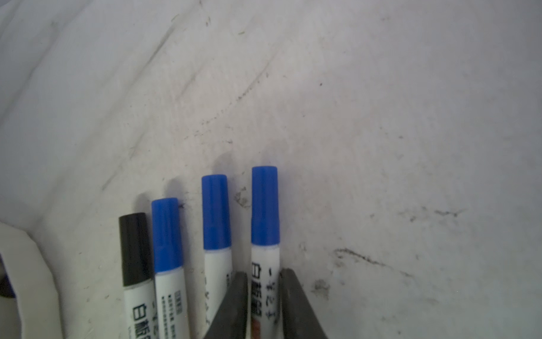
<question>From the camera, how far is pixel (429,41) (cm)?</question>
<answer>The camera is 9.9 cm from pixel (429,41).</answer>
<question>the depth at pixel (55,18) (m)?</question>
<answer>Maybe 0.149 m.</answer>
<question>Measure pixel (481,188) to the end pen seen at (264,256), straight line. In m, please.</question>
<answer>They're about 0.097 m apart.</answer>
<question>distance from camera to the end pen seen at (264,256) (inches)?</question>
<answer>About 3.5 in from the camera.</answer>
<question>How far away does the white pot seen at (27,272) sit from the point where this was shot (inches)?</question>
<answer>The white pot seen at (27,272) sits about 4.4 in away.</answer>
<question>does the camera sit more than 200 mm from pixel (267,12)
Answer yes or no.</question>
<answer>no</answer>
